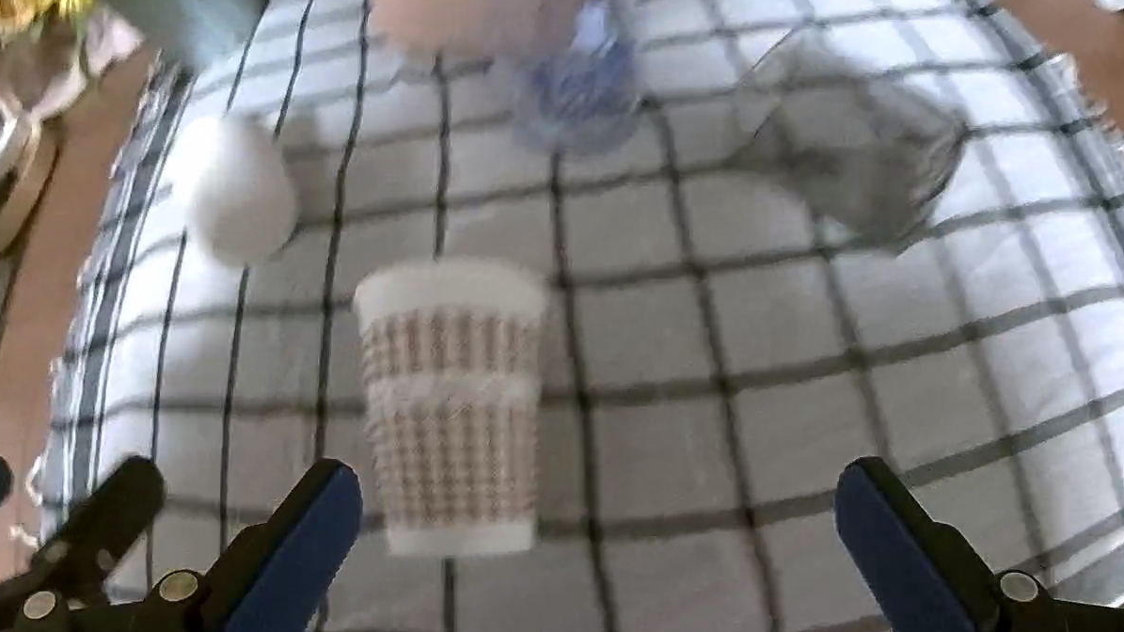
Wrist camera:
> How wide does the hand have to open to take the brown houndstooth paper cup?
5.8 centimetres
